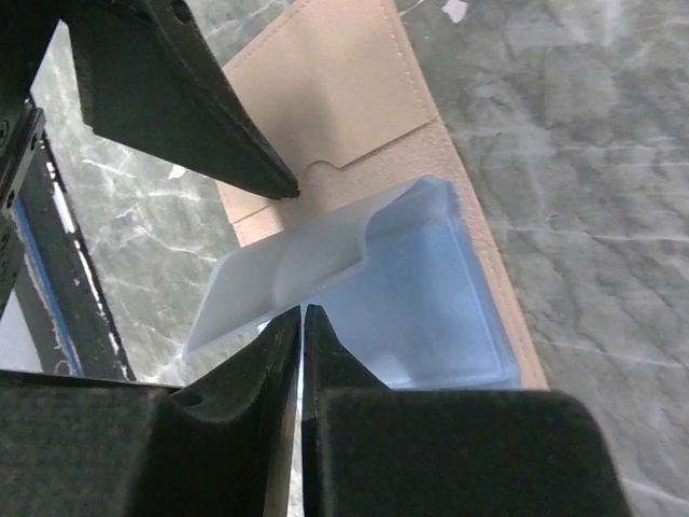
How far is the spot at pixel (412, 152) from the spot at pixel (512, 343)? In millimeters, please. 69 mm
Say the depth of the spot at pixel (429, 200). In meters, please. 0.155 m
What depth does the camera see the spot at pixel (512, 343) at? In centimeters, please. 15.1 cm
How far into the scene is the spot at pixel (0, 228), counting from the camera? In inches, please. 4.6 in
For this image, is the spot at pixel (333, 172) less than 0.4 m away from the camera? Yes
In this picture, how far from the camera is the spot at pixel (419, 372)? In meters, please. 0.175 m
